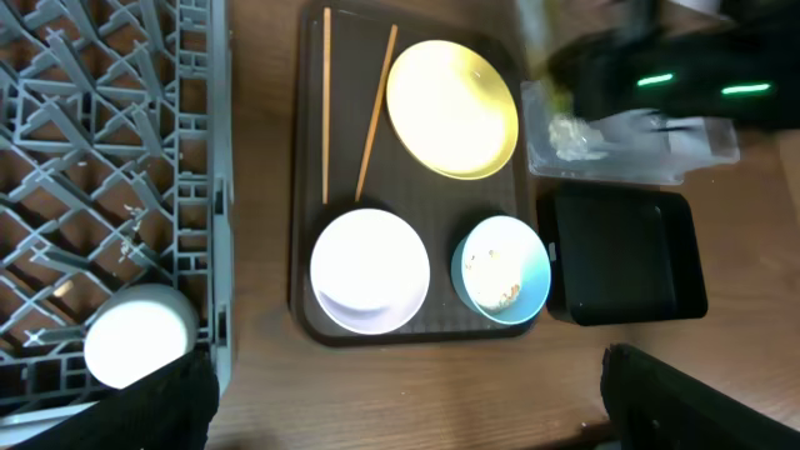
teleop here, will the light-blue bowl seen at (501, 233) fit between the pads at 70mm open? No
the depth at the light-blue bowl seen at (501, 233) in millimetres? 487mm
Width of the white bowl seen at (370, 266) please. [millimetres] 120mm
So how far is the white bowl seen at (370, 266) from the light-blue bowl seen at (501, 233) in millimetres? 166mm
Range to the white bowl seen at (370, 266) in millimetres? 431mm
